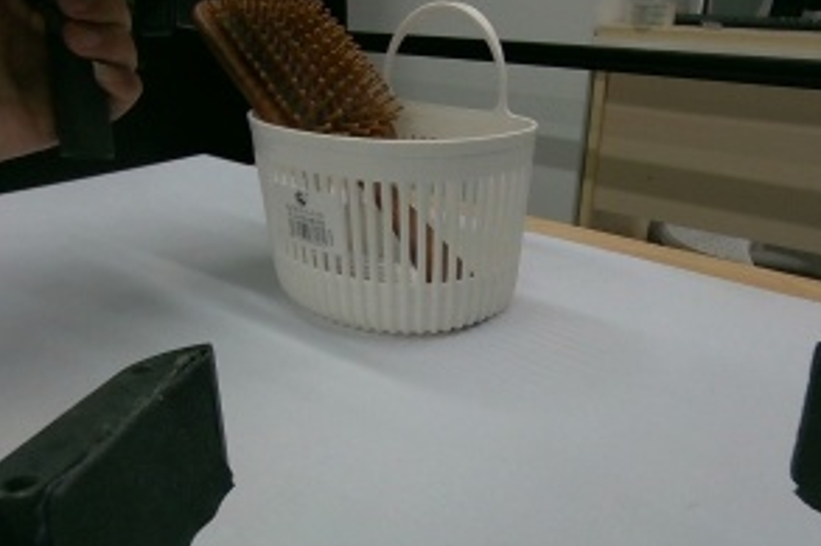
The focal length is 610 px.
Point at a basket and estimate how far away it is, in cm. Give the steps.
Pixel: (396, 245)
Edge pixels: (264, 198), (529, 151)
Span in the image = sqrt((529 - 264)^2 + (198 - 151)^2) = 269 px
Actual span: about 13.7 cm
Distance from the camera = focal length * actual span / span in the image = 610 * 13.7 / 269 = 31.1 cm
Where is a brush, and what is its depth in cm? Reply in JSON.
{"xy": [295, 63], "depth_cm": 33.3}
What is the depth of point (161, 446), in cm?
7.4
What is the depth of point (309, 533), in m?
0.20
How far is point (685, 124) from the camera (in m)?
1.34
